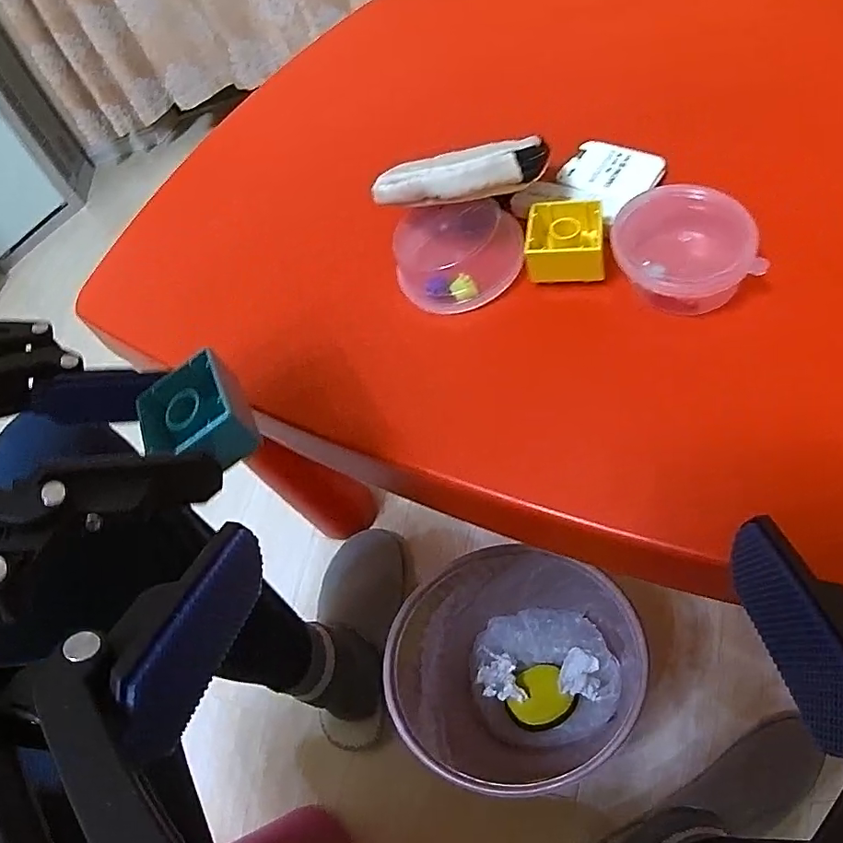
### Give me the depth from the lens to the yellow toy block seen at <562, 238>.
22.9 centimeters.

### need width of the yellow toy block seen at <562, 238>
3.3 centimeters.

